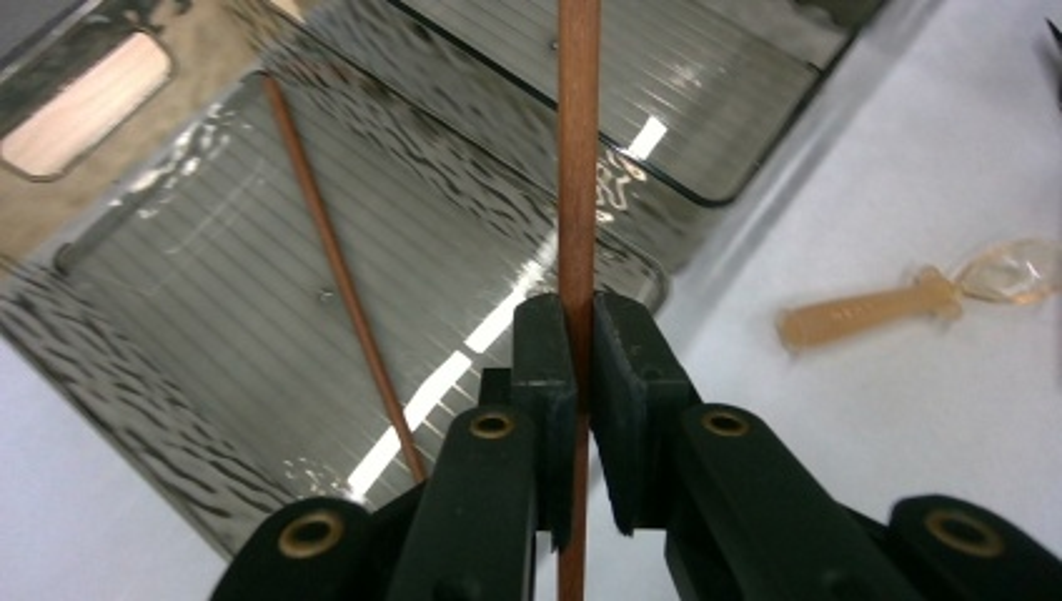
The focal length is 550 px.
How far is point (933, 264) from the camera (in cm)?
25.8
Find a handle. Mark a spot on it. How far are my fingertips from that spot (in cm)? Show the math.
Where the fingertips would meet: pixel (577, 337), depth ≈ 11.4 cm
Handle: pixel (825, 321), depth ≈ 24.7 cm
Forward = object depth - fingertip depth = 24.7 - 11.4 = 13.3 cm
Right of the fingertips ≈ 12.5 cm
Down from the fingertips ≈ 0.2 cm
Distance = √(forward² + right² + down²) = √(13.3² + 12.5² + 0.2²) = 18.3 cm
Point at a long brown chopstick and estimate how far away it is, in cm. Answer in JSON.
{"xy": [281, 113], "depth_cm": 28.3}
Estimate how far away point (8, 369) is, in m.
0.257
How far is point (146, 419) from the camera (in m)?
0.199
